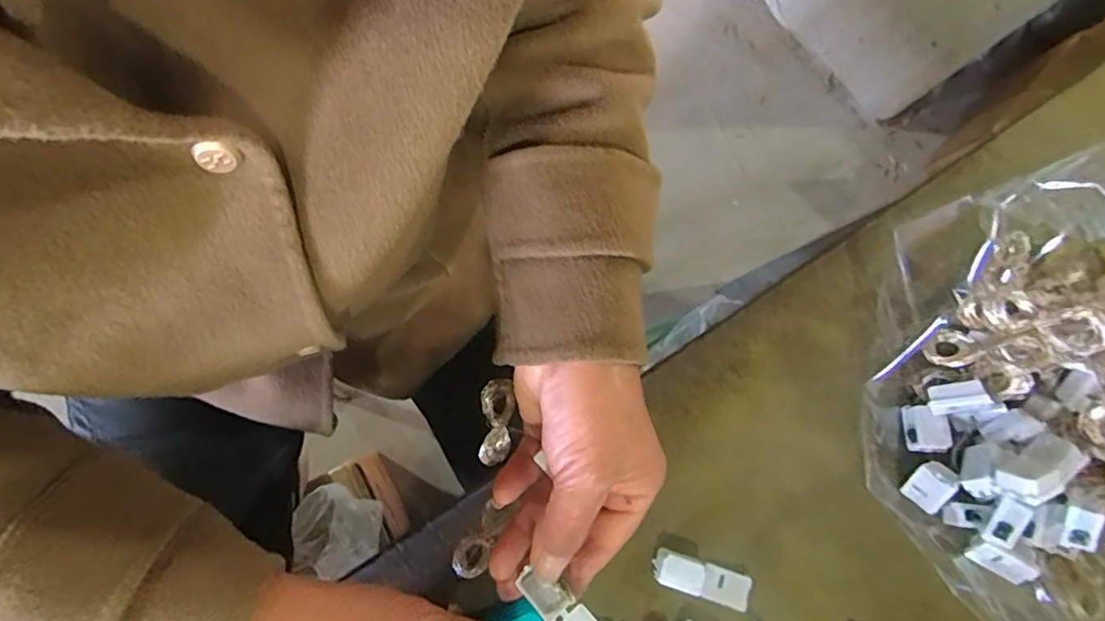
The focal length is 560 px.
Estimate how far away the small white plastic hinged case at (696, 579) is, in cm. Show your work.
Edges: (653, 564), (749, 595)
Actual size: about 5.7 cm
Size in the image = sqrt((749 - 653)^2 + (595 - 564)^2) = 101 px
Depth = focal length * actual size / size in the image = 560 * 5.7 / 101 = 31.6 cm
